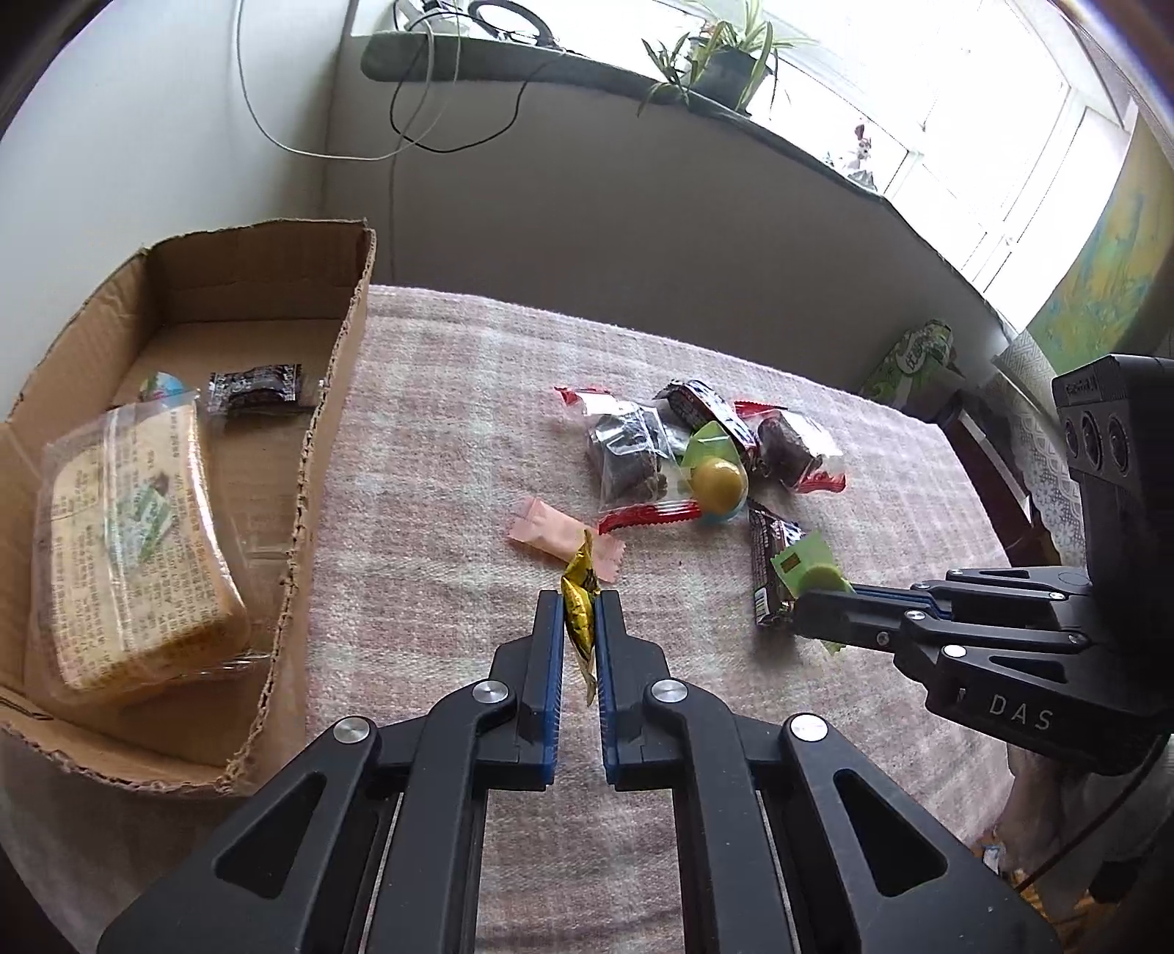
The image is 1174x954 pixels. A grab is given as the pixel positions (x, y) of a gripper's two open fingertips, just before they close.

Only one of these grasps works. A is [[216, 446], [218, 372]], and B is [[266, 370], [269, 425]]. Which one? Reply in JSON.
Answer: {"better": "B", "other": "blocked"}

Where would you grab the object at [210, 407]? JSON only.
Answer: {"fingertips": [[253, 429], [266, 364]]}

